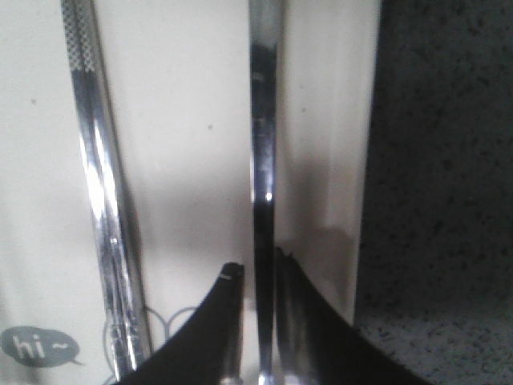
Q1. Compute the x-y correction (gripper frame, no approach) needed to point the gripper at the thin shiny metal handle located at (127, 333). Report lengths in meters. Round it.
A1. 0.05 m to the left and 0.03 m down.

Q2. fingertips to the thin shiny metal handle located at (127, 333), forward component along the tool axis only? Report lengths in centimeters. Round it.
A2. 2 cm.

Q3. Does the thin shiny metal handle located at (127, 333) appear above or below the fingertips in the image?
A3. Below.

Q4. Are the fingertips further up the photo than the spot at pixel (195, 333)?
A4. Yes.

